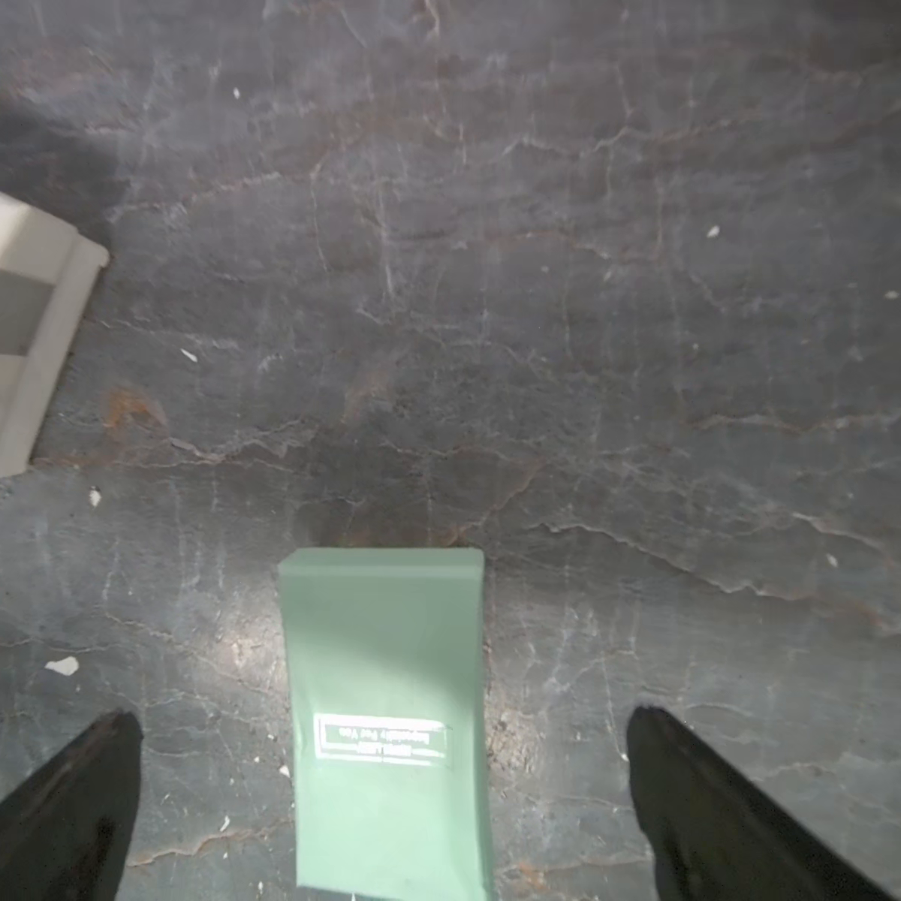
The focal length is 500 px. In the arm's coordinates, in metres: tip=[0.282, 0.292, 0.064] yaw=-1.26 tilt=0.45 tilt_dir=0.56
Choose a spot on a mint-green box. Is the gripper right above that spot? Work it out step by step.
Mint-green box: at (383, 625)
Going straight down, the gripper lands at: (401, 681)
Gap right in the picture ≈ -0.005 m
Gap up in the picture ≈ 0.012 m
Picture right, in the arm's axes = (cos(yaw), sin(yaw)) = (cos(-1.26), sin(-1.26)) = (0.306, -0.952)
Picture up, in the arm's axes = (-sin(yaw), cos(yaw)) = (0.952, 0.306)
Move = gap right × picture right + gap up × picture up = -0.005 × (0.306, -0.952) + 0.012 × (0.952, 0.306) = (0.010, 0.008) m
New position = tip + move = (0.282, 0.292) + (0.010, 0.008) = (0.292, 0.300) m
Distance to move = √(0.010² + 0.008²) = 0.013 m
Lined up (within 0.02 m)? 0.013 < 0.02, so yes
